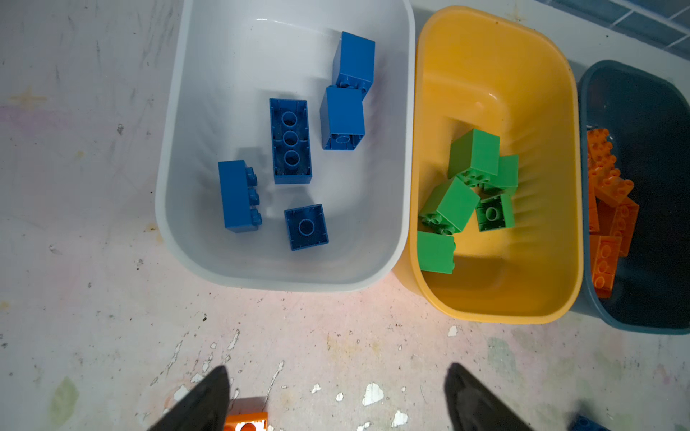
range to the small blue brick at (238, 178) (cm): 18.2
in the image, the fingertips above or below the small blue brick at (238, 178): below
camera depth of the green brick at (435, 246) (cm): 21.1
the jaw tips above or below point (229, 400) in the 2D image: above
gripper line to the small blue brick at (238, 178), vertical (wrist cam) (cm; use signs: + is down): -3.9
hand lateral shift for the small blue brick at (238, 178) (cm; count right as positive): -7.2
